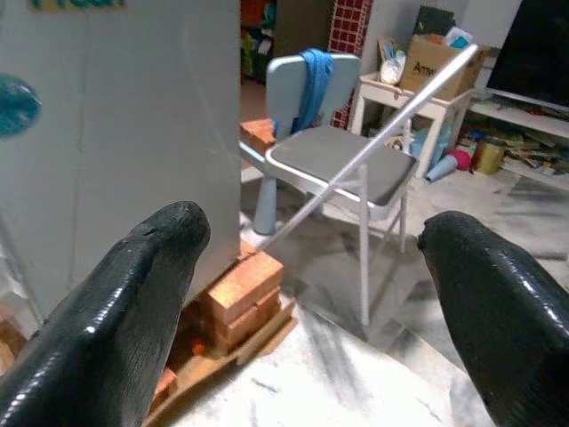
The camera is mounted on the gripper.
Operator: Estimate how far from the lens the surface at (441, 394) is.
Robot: Around 0.905 m.
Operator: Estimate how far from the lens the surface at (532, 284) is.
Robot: Around 0.065 m.
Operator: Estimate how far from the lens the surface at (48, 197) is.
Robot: Around 0.466 m.
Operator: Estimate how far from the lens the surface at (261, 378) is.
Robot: Around 0.897 m.
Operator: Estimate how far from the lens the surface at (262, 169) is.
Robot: Around 1.268 m.
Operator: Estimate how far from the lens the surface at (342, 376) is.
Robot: Around 0.920 m.
